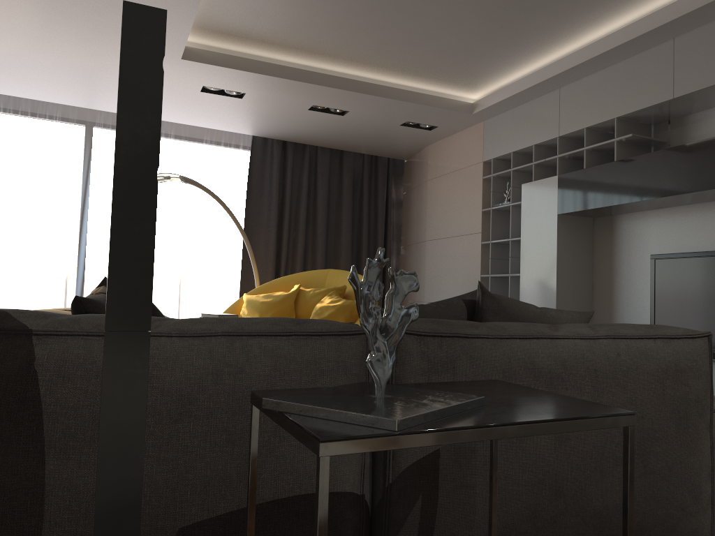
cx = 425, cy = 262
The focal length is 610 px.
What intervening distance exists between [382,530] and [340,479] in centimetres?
19

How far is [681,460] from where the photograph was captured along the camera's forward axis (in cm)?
180

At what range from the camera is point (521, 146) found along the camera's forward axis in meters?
5.45

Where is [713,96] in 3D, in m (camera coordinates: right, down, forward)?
(1.85, -1.06, 3.95)

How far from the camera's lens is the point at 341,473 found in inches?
59.6

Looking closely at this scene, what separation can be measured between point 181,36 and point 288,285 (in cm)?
253

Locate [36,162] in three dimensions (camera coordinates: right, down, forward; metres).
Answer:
(-3.87, -0.99, 6.13)

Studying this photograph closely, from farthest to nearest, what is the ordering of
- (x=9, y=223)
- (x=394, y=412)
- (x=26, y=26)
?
(x=9, y=223), (x=26, y=26), (x=394, y=412)

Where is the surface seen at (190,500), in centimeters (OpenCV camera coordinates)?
(-52, 53, 137)

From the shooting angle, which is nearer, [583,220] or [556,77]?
[556,77]

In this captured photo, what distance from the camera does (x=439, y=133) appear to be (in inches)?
258

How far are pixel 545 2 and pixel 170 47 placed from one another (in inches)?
105

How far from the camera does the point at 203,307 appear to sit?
6.98 m

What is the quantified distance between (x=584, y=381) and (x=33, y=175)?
6309 mm

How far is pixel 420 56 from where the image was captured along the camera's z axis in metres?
4.93

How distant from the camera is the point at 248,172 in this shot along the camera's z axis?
690 centimetres

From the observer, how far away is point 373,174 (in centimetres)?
786

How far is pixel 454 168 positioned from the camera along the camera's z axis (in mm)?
6512

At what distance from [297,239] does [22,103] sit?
303cm

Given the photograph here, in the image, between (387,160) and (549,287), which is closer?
(549,287)

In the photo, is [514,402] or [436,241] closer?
[514,402]

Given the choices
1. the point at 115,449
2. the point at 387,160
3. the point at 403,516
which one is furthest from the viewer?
the point at 387,160

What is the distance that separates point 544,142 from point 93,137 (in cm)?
467
